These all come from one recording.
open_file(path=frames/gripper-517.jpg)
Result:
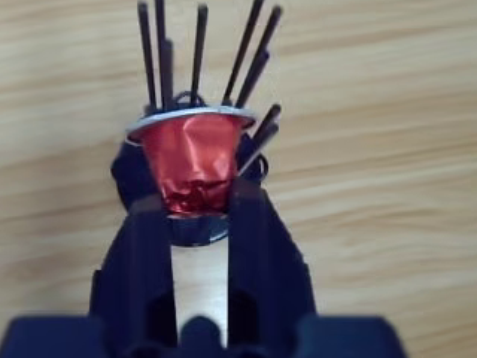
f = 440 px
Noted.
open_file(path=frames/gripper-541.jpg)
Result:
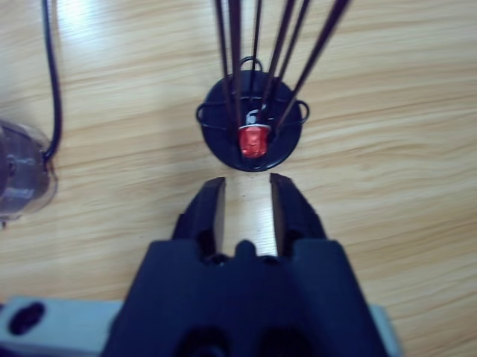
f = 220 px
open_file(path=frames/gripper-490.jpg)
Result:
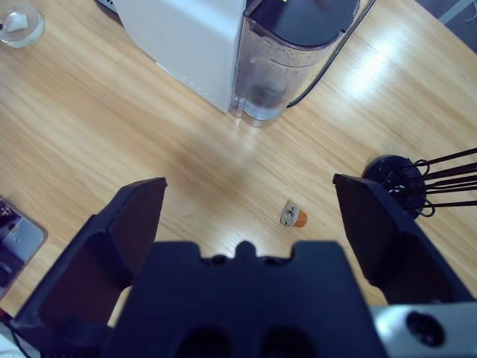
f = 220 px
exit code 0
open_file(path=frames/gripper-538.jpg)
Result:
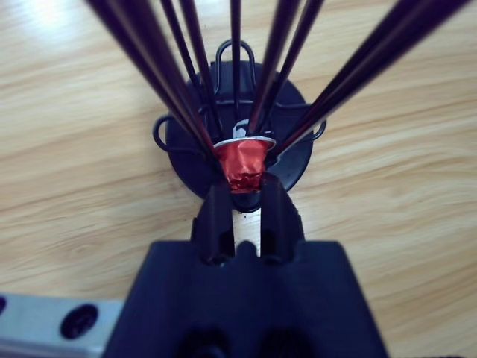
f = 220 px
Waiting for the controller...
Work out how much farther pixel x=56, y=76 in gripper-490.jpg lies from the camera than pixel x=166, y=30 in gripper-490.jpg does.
0.069 m
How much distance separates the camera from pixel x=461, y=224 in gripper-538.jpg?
0.190 m
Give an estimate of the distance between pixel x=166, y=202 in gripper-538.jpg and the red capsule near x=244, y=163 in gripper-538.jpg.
0.090 m
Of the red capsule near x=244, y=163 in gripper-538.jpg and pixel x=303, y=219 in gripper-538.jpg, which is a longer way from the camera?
pixel x=303, y=219 in gripper-538.jpg
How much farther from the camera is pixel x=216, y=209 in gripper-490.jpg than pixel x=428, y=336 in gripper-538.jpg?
0.125 m
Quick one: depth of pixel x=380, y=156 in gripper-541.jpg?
0.252 m
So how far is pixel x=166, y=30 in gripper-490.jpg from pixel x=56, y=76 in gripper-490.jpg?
0.192 m
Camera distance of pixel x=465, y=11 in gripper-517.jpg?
0.409 m
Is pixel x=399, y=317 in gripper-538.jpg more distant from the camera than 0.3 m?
no
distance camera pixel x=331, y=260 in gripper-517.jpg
0.352 m
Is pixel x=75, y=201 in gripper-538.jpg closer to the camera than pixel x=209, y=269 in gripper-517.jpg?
yes
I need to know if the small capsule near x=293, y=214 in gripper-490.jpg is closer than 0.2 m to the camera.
no
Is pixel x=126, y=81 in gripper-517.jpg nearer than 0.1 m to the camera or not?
no
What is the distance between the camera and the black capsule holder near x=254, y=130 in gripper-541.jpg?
0.206 m
